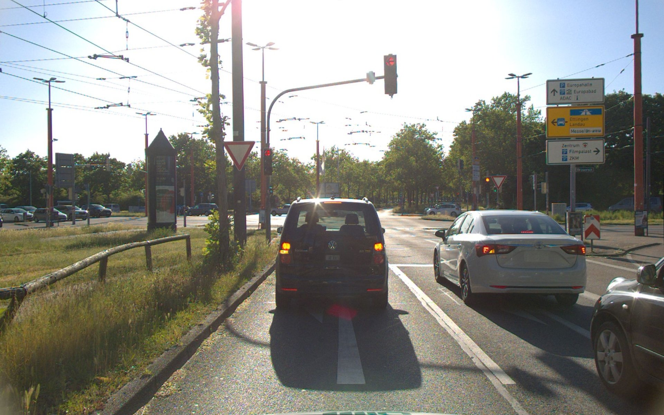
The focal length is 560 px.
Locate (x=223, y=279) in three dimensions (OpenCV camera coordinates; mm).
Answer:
(-2095, 1320, 10236)

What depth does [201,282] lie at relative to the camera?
29.8 feet

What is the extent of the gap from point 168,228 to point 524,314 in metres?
24.8

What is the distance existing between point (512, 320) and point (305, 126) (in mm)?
26106

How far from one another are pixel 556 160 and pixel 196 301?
722 inches

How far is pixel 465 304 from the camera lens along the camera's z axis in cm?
880

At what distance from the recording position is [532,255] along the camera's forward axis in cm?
822

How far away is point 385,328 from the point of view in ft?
23.9

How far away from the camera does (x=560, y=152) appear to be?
73.5 feet

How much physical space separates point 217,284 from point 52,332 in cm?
443

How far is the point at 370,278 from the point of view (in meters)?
8.01

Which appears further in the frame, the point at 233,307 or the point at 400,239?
the point at 400,239

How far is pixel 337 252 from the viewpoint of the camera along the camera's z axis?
8024 millimetres

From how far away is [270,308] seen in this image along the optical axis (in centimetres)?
860

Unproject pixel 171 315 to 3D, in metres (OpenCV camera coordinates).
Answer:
(-2.04, 1.30, 6.86)

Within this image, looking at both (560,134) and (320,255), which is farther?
(560,134)

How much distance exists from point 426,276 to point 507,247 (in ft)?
14.1

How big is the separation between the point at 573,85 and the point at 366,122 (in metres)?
16.2

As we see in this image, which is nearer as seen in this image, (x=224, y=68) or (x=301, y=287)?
(x=301, y=287)

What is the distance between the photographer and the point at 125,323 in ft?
20.3

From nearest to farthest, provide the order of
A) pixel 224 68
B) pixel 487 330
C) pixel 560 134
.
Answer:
pixel 487 330 < pixel 224 68 < pixel 560 134

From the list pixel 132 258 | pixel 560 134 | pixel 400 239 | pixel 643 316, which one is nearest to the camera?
pixel 643 316

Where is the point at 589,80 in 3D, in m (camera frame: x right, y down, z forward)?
(10.03, -4.69, 22.21)
